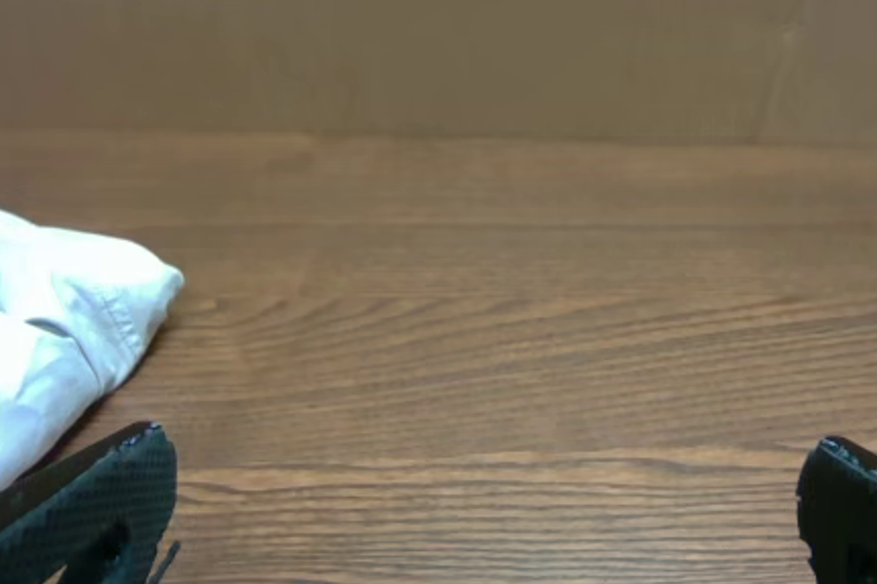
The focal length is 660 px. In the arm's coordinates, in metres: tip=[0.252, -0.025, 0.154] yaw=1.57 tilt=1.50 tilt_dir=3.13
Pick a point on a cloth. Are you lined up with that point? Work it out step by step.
Cloth: pixel (5, 310)
Where the gripper would land if lowered straight down: below the picture
Error right in the picture ≈ -0.194 m
Error up in the picture ≈ 0.155 m
Picture right, in the arm's axes = (cos(yaw), sin(yaw)) = (cos(1.57), sin(1.57)) = (0.001, 1.000)
Picture up, in the arm's axes = (-sin(yaw), cos(yaw)) = (-1.000, 0.001)
Move = error right * picture right + error up * picture up = -0.194 * (0.001, 1.000) + 0.155 * (-1.000, 0.001) = (-0.155, -0.194) m
New position = tip + move = (0.252, -0.025) + (-0.155, -0.194) = (0.097, -0.219) m
Length of the move = sqrt((-0.155)^2 + (-0.194)^2) = 0.248 m
Lined up (within 0.02 m)? 0.248 >= 0.02, so no
